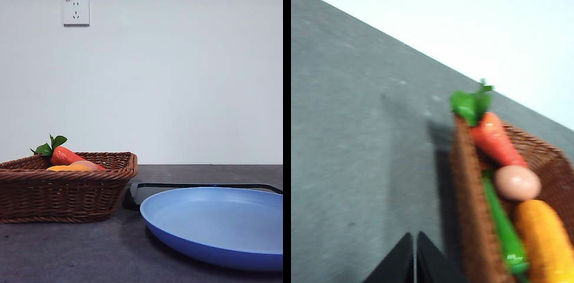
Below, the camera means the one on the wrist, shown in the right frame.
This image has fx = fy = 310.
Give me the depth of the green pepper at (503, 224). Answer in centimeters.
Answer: Somewhere near 30.2 cm.
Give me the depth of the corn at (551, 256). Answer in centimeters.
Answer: Somewhere near 28.1 cm.
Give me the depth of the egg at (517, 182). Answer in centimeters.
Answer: Somewhere near 37.3 cm.
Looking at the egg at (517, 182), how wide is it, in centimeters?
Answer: Something like 5.6 cm.
